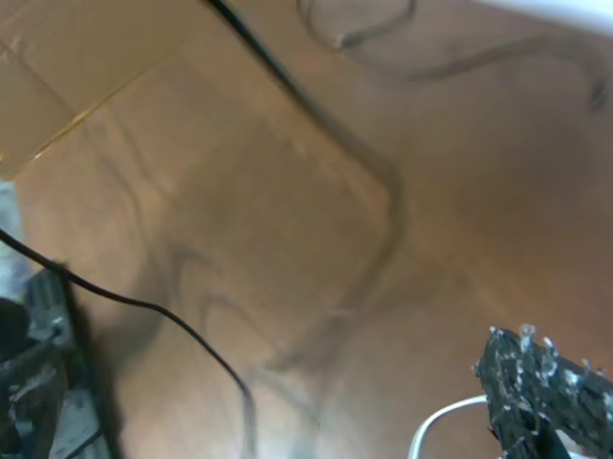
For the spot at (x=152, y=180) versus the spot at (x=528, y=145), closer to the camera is the spot at (x=528, y=145).
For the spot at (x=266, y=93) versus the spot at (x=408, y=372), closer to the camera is the spot at (x=408, y=372).
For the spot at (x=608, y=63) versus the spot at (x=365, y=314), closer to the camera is the spot at (x=365, y=314).
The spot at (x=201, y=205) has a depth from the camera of 58.3 centimeters.
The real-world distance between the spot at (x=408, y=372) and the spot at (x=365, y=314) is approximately 6.8 centimeters.
